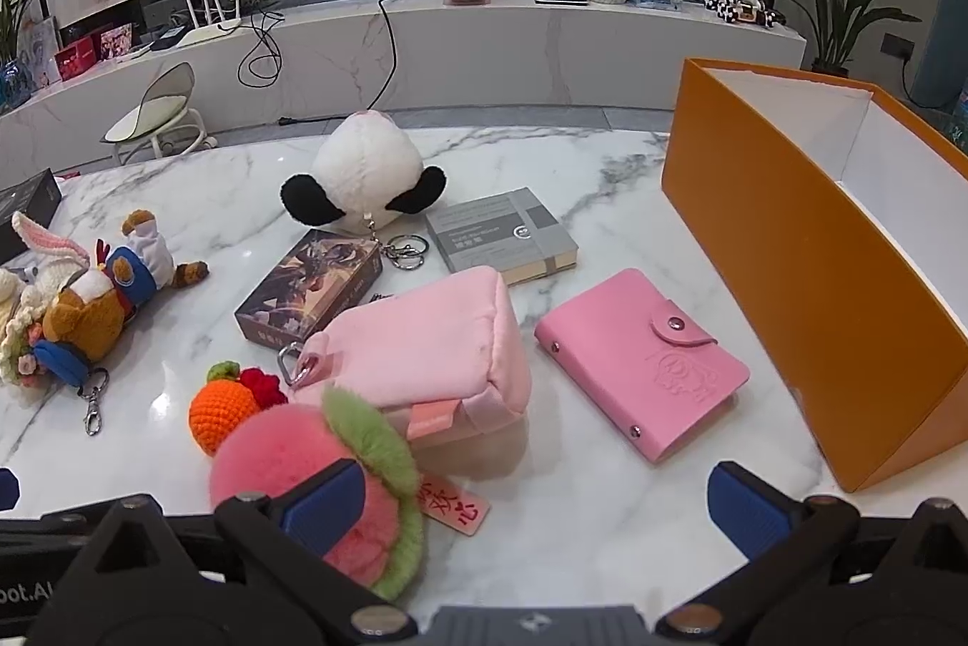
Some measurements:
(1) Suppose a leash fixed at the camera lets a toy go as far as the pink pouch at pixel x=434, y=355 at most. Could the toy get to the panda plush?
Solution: no
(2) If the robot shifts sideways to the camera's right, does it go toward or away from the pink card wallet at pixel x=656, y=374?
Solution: toward
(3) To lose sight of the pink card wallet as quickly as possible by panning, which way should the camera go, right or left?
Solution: left
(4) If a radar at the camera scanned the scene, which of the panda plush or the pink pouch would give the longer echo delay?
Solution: the panda plush
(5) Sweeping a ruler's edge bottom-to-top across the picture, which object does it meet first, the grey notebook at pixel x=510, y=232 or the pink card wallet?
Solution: the pink card wallet
